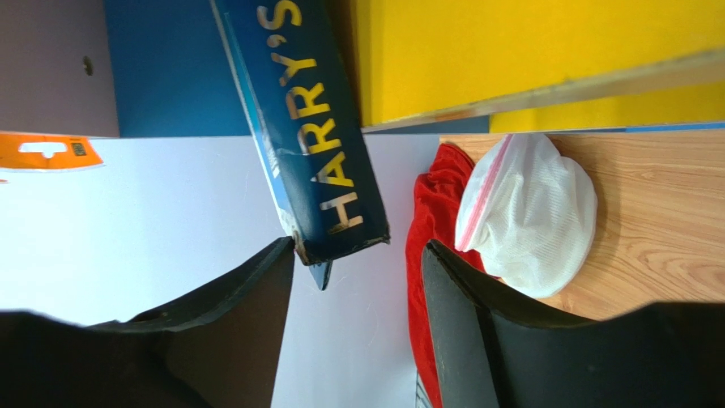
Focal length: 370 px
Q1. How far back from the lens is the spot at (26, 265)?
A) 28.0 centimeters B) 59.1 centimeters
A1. B) 59.1 centimeters

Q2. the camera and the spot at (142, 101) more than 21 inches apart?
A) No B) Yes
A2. A) No

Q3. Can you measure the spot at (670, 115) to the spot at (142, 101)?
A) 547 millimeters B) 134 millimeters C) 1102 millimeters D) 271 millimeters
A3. D) 271 millimeters

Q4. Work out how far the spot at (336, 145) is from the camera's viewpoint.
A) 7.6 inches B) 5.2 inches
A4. B) 5.2 inches

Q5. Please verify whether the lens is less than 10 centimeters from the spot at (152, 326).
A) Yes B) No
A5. A) Yes

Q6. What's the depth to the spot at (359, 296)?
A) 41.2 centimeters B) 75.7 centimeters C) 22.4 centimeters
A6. B) 75.7 centimeters

